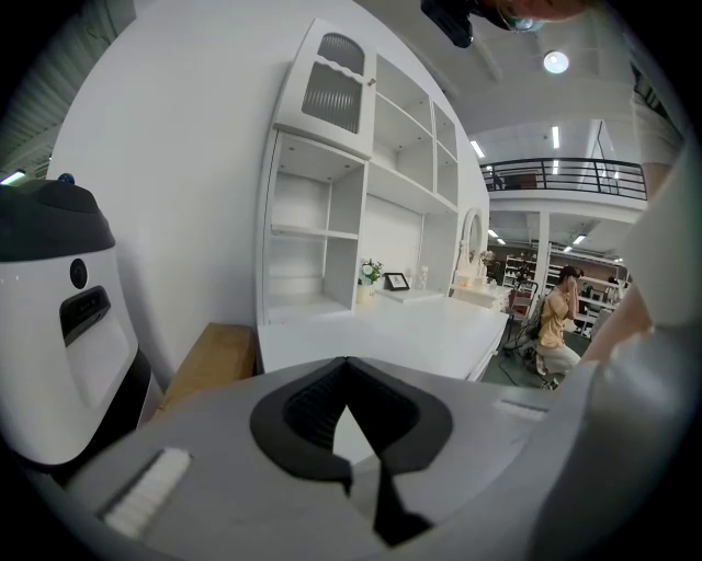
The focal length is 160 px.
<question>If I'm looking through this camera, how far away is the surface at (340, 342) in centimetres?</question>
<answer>about 36.2 cm</answer>
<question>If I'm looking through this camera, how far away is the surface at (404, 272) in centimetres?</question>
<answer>about 101.6 cm</answer>
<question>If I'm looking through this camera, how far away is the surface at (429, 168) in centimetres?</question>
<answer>about 65.6 cm</answer>
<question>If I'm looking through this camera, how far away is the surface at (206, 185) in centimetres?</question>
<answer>about 41.3 cm</answer>
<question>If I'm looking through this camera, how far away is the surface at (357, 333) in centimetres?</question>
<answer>about 41.2 cm</answer>
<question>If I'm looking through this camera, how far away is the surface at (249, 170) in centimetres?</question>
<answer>about 47.4 cm</answer>
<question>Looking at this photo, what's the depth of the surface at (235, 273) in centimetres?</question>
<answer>about 52.3 cm</answer>
